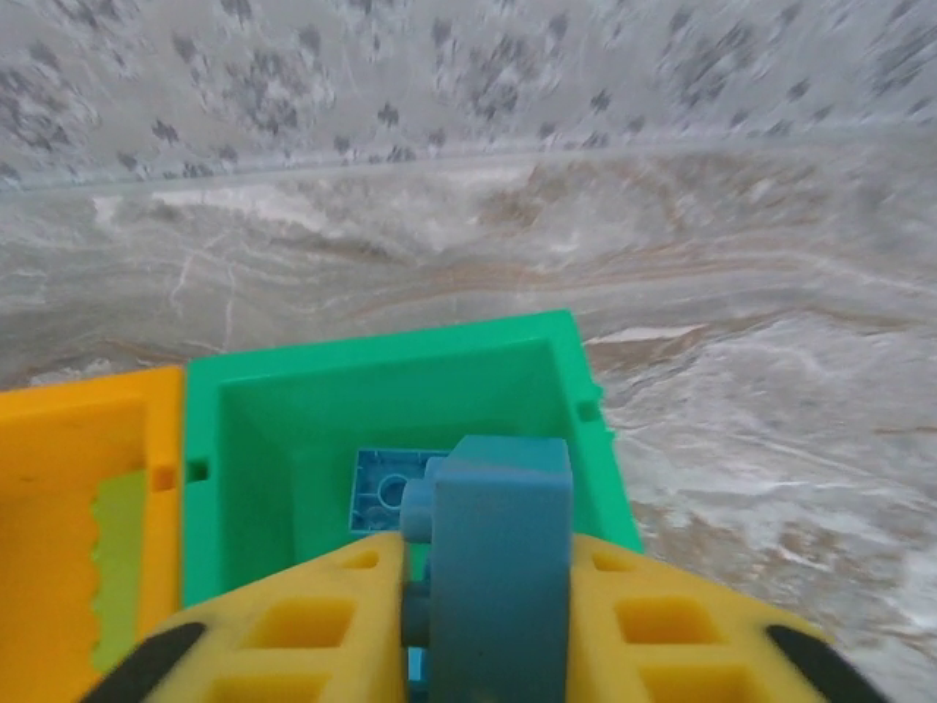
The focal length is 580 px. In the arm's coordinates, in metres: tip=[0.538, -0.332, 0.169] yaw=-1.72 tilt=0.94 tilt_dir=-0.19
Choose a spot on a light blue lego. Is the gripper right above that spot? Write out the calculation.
Light blue lego: pixel (498, 542)
Going straight down, the gripper lands at: (483, 568)
Error right in the picture ≈ 0.001 m
Error up in the picture ≈ 0.001 m
Picture right, in the arm's axes = (cos(yaw), sin(yaw)) = (cos(-1.72), sin(-1.72)) = (-0.149, -0.989)
Picture up, in the arm's axes = (-sin(yaw), cos(yaw)) = (0.989, -0.149)
Move = error right × picture right + error up × picture up = 0.001 × (-0.149, -0.989) + 0.001 × (0.989, -0.149) = (0.001, -0.001) m
Target = tip + move = (0.538, -0.332) + (0.001, -0.001) = (0.539, -0.333) m
Distance to move = √(0.001² + (-0.001)²) = 0.001 m
Lined up (within 0.02 m)? 0.001 < 0.02, so yes
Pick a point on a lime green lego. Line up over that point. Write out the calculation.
Lime green lego: pixel (117, 571)
Going straight down, the gripper lands at: (483, 568)
Error right in the picture ≈ -0.115 m
Error up in the picture ≈ 0.010 m
Picture right, in the arm's axes = (cos(yaw), sin(yaw)) = (cos(-1.72), sin(-1.72)) = (-0.149, -0.989)
Picture up, in the arm's axes = (-sin(yaw), cos(yaw)) = (0.989, -0.149)
Move = error right × picture right + error up × picture up = -0.115 × (-0.149, -0.989) + 0.010 × (0.989, -0.149) = (0.027, 0.112) m
Target = tip + move = (0.538, -0.332) + (0.027, 0.112) = (0.565, -0.220) m
Distance to move = √(0.027² + 0.112²) = 0.115 m
Lined up already (within 0.02 m)? 0.115 ≥ 0.02, so no
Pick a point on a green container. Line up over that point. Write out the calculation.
Green container: pixel (381, 344)
Going straight down, the gripper lands at: (483, 568)
Error right in the picture ≈ -0.028 m
Error up in the picture ≈ 0.072 m
Picture right, in the arm's axes = (cos(yaw), sin(yaw)) = (cos(-1.72), sin(-1.72)) = (-0.149, -0.989)
Picture up, in the arm's axes = (-sin(yaw), cos(yaw)) = (0.989, -0.149)
Move = error right × picture right + error up × picture up = -0.028 × (-0.149, -0.989) + 0.072 × (0.989, -0.149) = (0.075, 0.017) m
Target = tip + move = (0.538, -0.332) + (0.075, 0.017) = (0.613, -0.315) m
Distance to move = √(0.075² + 0.017²) = 0.077 m
Lined up already (within 0.02 m)? 0.077 ≥ 0.02, so no
